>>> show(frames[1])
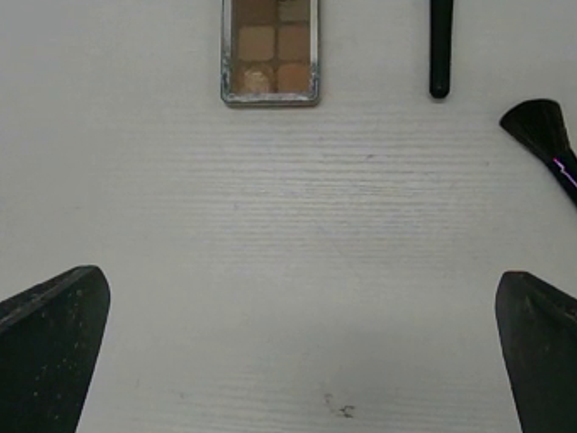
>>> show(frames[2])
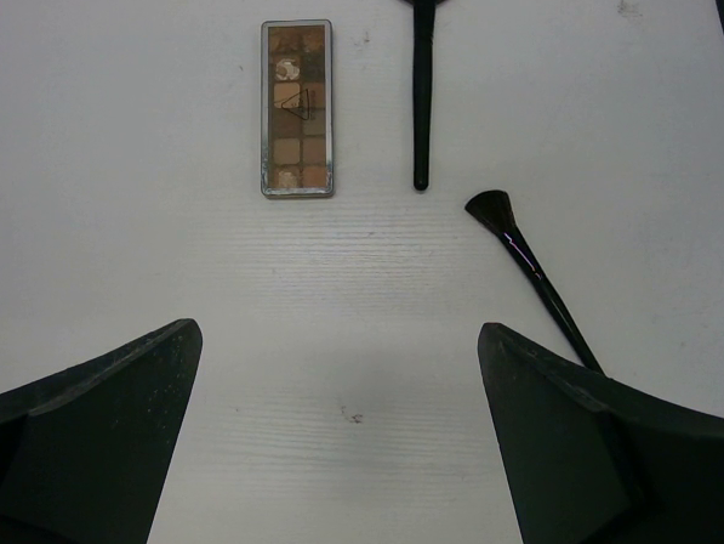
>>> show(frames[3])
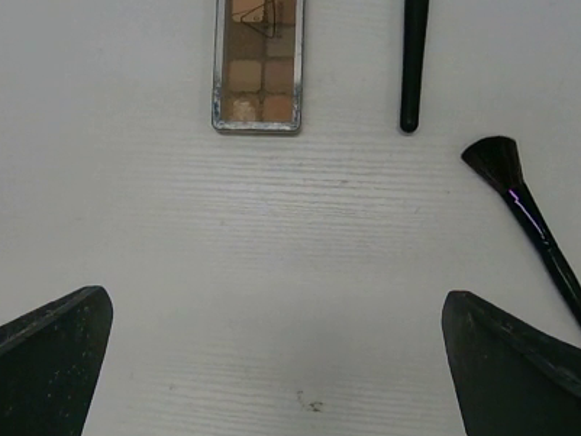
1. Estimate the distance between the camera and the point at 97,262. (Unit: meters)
0.33m
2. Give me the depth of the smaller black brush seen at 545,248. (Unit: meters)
0.31m
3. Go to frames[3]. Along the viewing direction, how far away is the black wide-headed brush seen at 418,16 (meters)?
0.32m
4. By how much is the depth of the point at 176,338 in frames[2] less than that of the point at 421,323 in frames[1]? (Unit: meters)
0.20m
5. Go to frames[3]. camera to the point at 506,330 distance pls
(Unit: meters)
0.11m
